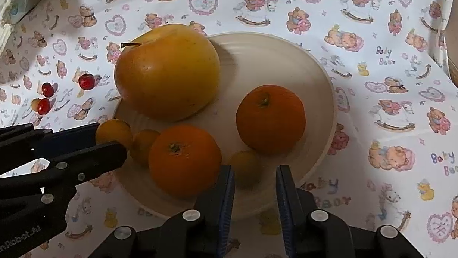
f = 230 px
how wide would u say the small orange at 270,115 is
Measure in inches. 1.9 inches
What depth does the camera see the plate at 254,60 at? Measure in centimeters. About 23.1 centimeters from the camera.
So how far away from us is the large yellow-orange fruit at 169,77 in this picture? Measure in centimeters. Its depth is about 15.2 centimeters.
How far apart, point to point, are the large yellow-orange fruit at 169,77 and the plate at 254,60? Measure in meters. Just about 0.103 meters.
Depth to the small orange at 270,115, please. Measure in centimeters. 14.8 centimeters.
